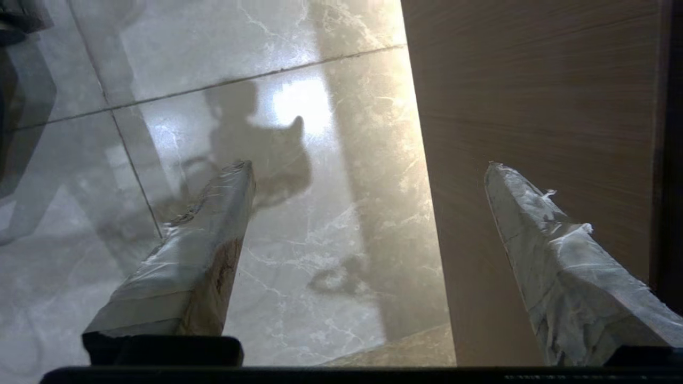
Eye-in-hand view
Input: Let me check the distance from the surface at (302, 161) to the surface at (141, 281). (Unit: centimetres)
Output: 51.2
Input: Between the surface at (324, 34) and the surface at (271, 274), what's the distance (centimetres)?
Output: 41.3
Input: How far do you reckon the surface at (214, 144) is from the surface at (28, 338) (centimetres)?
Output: 45.4
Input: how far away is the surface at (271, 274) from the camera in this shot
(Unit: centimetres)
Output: 61.8
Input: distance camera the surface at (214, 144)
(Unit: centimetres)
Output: 54.7
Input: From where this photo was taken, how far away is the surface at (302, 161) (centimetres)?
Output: 58.0
